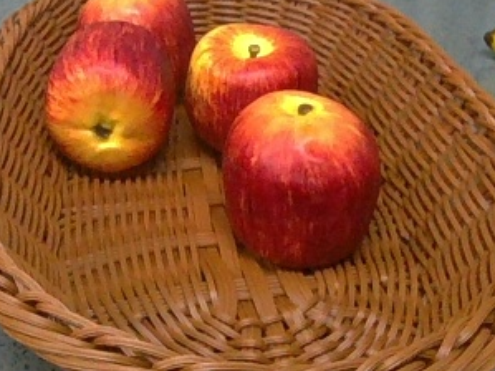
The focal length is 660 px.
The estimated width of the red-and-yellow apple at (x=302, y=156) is 6.4 cm.
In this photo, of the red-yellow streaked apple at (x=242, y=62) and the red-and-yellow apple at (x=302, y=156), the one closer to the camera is the red-and-yellow apple.
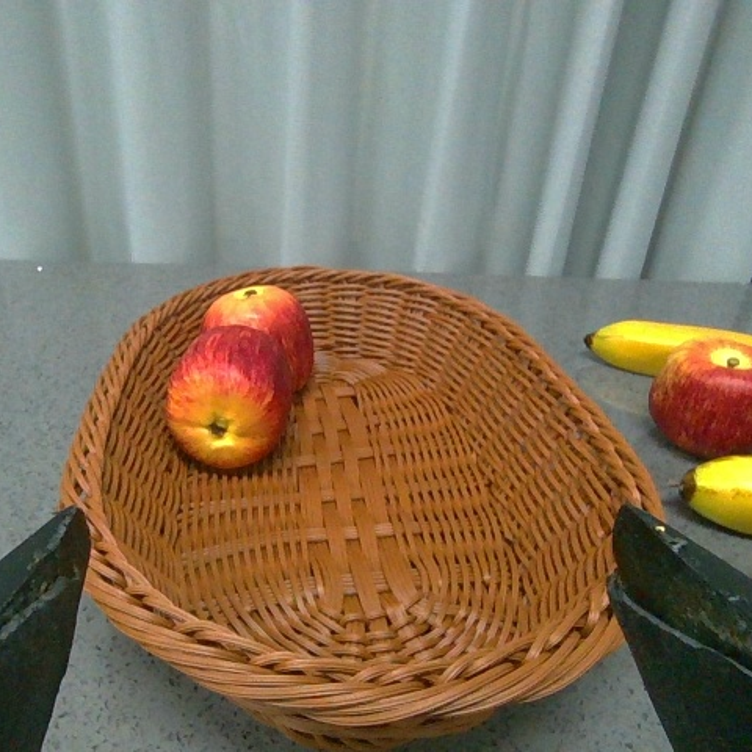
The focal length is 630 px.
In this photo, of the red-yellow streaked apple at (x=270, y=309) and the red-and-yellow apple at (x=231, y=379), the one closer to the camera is the red-and-yellow apple.
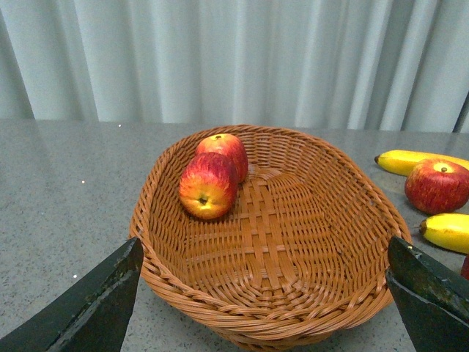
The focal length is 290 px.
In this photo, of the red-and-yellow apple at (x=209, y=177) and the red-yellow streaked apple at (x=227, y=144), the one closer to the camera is the red-and-yellow apple.
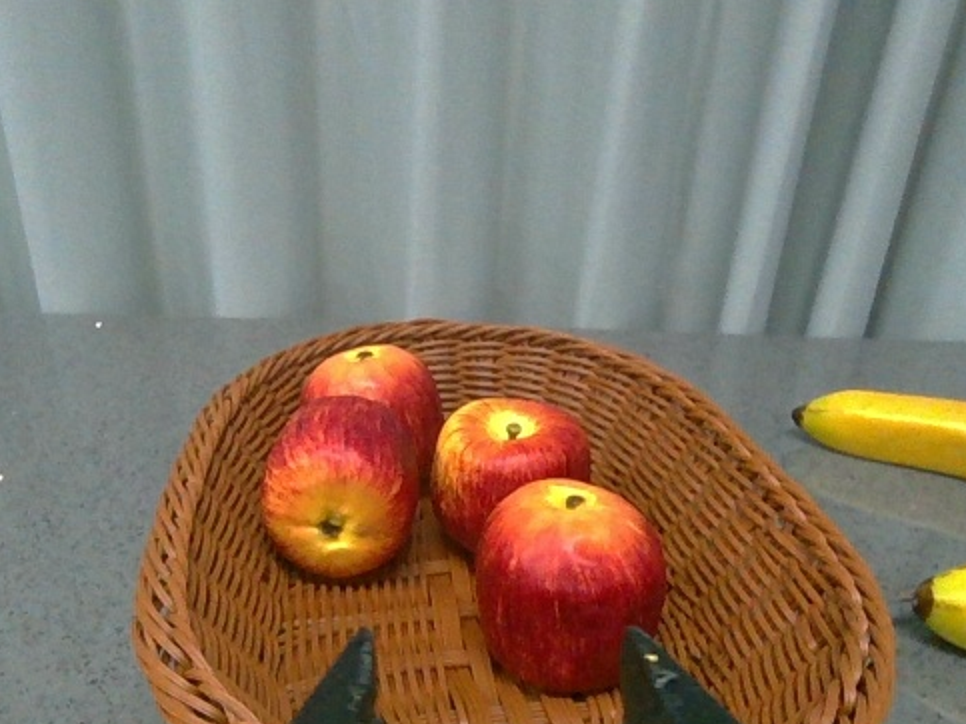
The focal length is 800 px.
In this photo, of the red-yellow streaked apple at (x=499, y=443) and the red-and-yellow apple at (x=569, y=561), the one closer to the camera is the red-and-yellow apple.
